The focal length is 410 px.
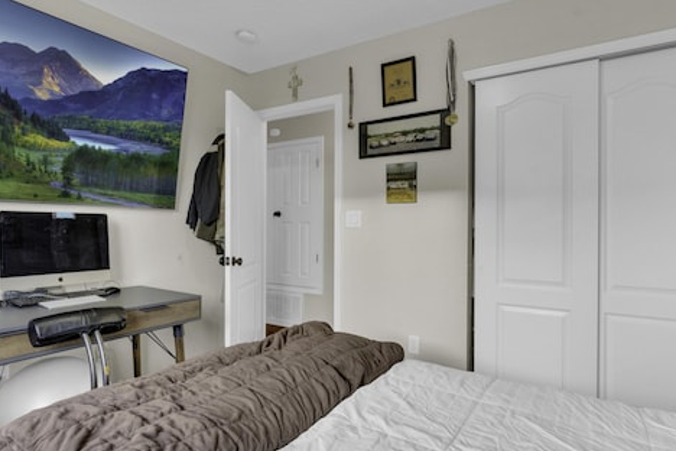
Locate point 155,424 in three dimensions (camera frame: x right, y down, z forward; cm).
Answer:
(-40, 43, 87)

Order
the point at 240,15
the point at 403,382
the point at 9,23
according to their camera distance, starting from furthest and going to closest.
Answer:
the point at 240,15, the point at 9,23, the point at 403,382

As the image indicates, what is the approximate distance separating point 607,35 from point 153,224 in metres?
2.81

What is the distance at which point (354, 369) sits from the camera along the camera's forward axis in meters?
1.37

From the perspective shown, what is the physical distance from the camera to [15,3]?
192 cm

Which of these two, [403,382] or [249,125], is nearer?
[403,382]

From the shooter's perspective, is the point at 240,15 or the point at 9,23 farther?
the point at 240,15

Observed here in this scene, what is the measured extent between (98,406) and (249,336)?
193 centimetres

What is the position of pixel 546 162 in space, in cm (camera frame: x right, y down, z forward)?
(111, -34, 230)

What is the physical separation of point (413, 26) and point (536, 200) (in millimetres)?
1326

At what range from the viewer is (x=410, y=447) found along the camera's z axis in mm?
973

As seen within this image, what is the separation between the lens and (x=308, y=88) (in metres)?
3.09

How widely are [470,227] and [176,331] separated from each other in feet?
5.99

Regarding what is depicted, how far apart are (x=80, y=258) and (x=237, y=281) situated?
3.00ft

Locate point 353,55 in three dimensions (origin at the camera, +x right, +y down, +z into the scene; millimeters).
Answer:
(97, -1190, 2909)

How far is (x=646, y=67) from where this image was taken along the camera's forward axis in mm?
2133

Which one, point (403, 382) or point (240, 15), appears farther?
point (240, 15)

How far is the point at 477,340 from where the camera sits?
8.11ft

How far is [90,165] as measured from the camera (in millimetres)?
2303

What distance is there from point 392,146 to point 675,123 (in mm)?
1409

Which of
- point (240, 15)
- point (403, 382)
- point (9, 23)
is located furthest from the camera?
point (240, 15)

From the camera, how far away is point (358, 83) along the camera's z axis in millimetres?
2879

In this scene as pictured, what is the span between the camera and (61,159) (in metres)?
2.16
